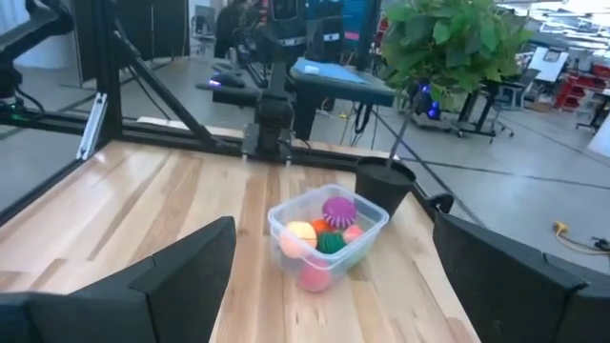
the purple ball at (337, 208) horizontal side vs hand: Right
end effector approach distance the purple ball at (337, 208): 35 centimetres
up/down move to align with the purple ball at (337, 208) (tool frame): 17 centimetres down
